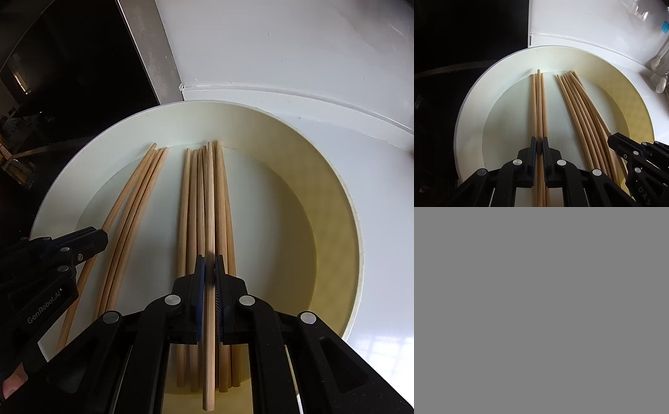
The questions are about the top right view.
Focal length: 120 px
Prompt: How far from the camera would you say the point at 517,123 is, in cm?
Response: roughly 16.5 centimeters

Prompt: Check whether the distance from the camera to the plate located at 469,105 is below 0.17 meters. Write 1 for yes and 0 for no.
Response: 1

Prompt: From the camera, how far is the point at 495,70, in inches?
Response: roughly 5.8 inches

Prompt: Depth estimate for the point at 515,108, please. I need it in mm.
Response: roughly 176 millimeters

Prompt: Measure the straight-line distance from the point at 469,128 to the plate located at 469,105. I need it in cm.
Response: roughly 2.7 centimeters

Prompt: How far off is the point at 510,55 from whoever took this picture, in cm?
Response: roughly 15.4 centimeters

